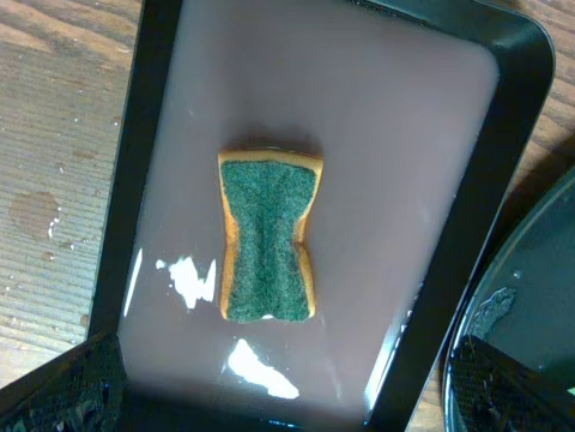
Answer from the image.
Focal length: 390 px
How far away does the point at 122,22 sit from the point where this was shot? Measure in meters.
0.199 m, roughly.
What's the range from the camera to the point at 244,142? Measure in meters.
I'd say 0.216 m.
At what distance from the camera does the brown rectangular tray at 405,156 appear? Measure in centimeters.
I'd estimate 22.3 cm.
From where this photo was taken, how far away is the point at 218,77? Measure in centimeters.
20.7 cm from the camera.
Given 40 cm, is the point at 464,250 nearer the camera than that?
yes
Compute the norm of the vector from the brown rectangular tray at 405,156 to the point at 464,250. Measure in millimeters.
Approximately 63 mm.
